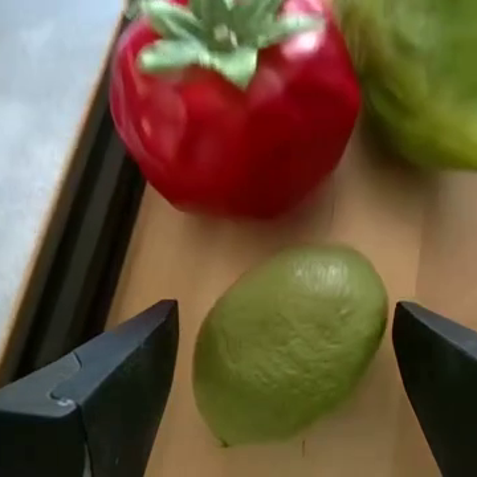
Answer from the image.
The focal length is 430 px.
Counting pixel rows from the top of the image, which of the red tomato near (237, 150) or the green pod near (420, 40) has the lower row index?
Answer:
The green pod.
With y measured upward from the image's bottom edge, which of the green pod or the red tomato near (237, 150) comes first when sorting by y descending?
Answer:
The green pod.
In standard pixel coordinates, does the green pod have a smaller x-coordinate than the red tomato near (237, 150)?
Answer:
No.
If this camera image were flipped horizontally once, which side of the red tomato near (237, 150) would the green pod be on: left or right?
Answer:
Left.
